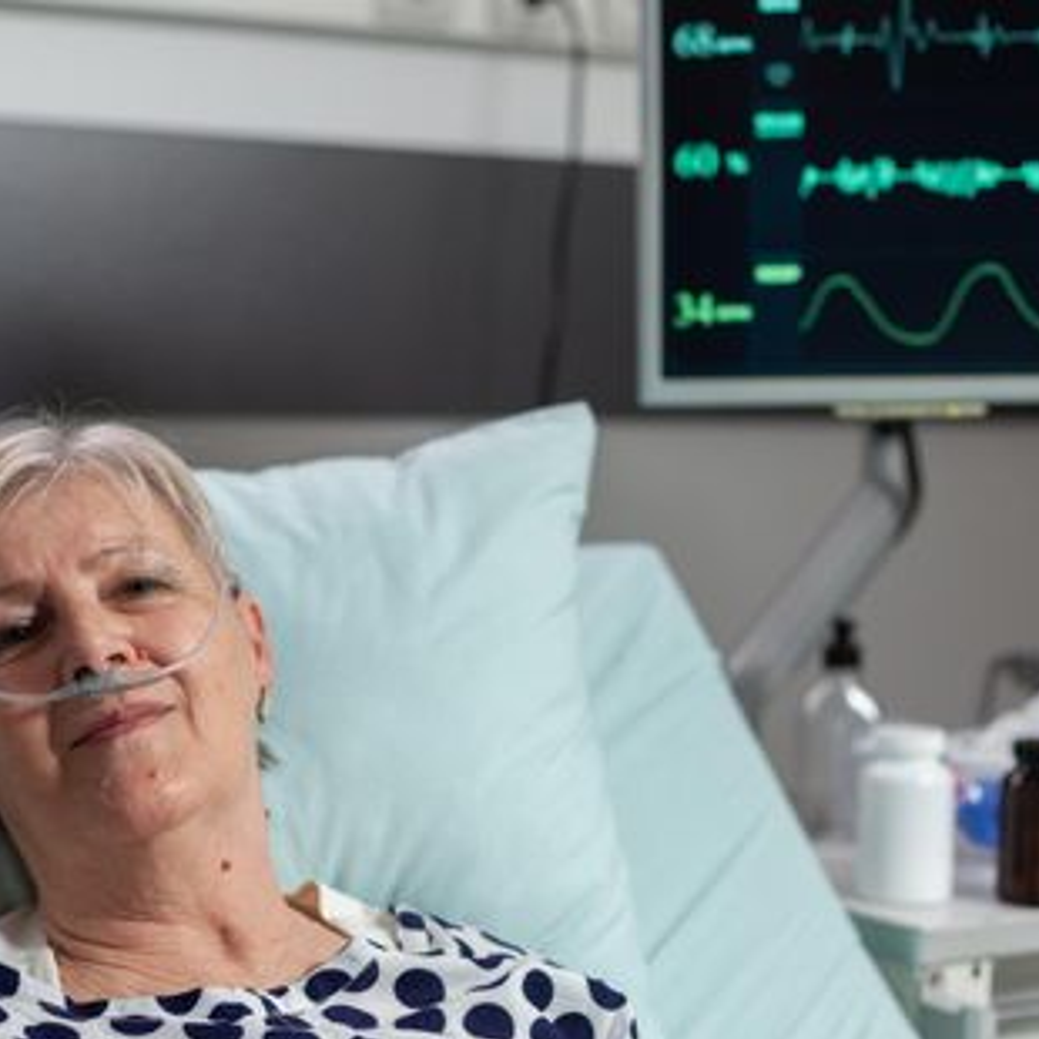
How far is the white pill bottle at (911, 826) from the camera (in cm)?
186.5
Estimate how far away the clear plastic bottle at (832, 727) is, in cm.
219.1
